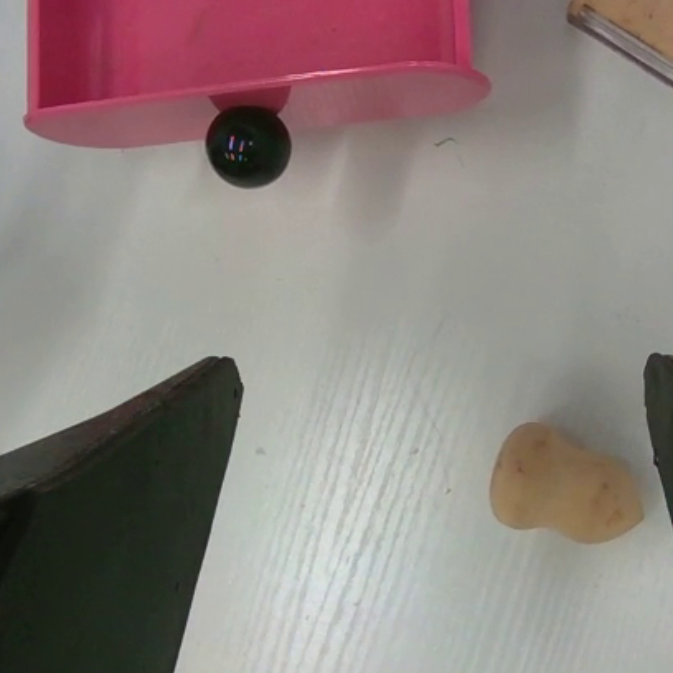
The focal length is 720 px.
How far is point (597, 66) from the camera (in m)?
0.314
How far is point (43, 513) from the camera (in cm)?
7.8
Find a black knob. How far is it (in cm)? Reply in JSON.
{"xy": [249, 139], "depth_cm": 25.4}
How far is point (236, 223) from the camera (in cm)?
33.5
